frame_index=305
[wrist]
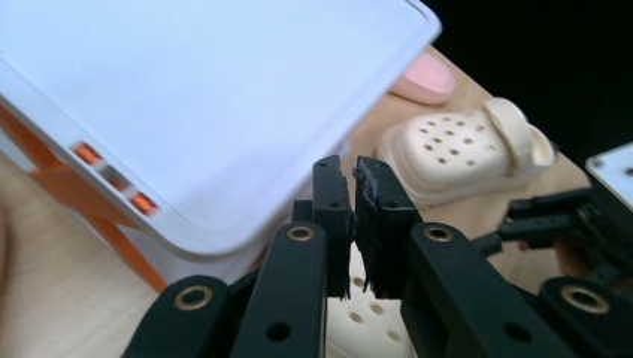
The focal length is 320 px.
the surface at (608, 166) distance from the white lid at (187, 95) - 24.3 cm
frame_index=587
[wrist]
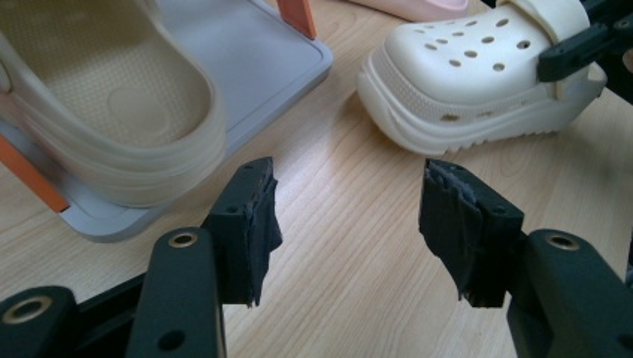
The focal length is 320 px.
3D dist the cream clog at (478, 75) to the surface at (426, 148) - 6.3 cm
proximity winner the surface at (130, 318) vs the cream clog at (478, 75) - The surface at (130, 318)
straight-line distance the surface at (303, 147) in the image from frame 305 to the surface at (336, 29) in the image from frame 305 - 9.3 cm
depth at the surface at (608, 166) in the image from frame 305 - 19.6 cm
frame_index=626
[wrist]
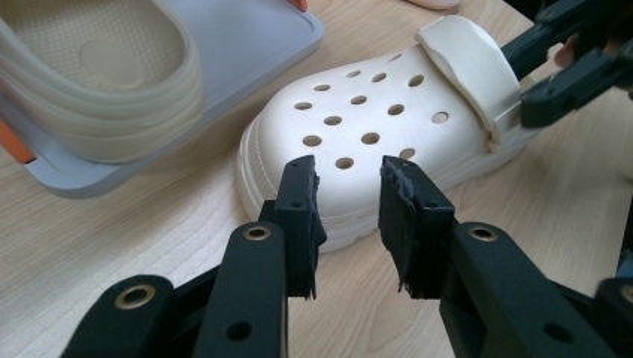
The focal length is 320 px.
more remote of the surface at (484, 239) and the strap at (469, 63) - The strap at (469, 63)
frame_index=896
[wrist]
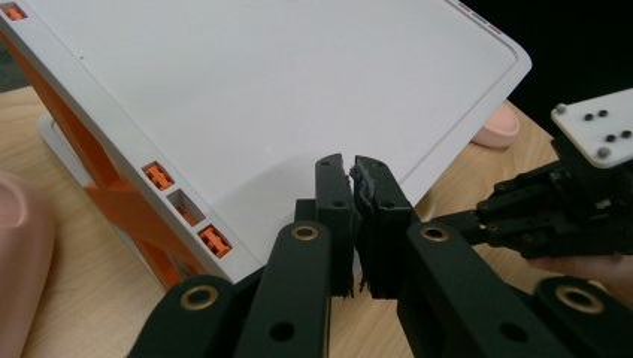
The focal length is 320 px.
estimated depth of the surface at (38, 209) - 20.9 cm
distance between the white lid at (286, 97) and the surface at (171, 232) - 6.7 cm
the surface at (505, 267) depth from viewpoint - 33.4 cm
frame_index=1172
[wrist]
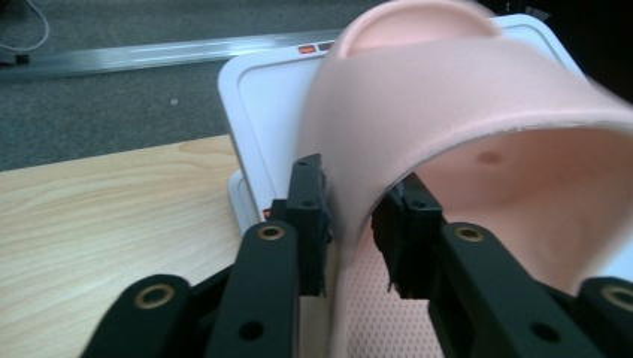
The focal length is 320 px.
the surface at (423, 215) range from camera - 7.8 cm
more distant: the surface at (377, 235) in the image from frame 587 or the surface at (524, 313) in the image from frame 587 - The surface at (377, 235) in the image from frame 587
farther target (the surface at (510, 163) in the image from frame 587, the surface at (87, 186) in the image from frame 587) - The surface at (510, 163) in the image from frame 587
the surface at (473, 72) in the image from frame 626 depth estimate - 16.3 cm
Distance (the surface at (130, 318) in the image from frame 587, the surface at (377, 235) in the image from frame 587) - 18.4 cm
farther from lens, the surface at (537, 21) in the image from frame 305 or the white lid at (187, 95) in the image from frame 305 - The surface at (537, 21) in the image from frame 305
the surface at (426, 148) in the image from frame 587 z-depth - 25.2 cm
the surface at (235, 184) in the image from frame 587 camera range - 8.9 cm
